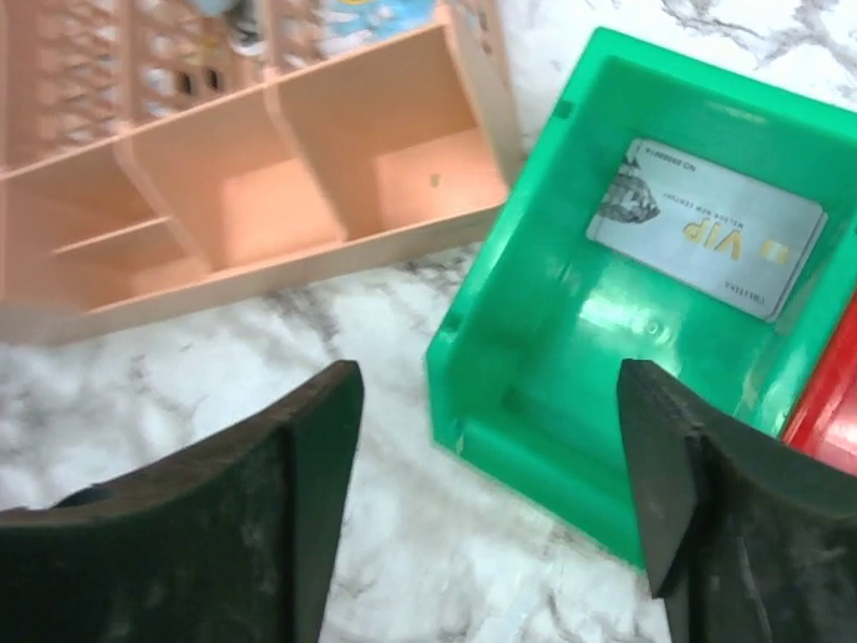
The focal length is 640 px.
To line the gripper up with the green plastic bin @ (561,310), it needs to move 27 millimetres to the right.
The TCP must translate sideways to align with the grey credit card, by 98 millimetres to the right.
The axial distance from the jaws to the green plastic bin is 106 millimetres.
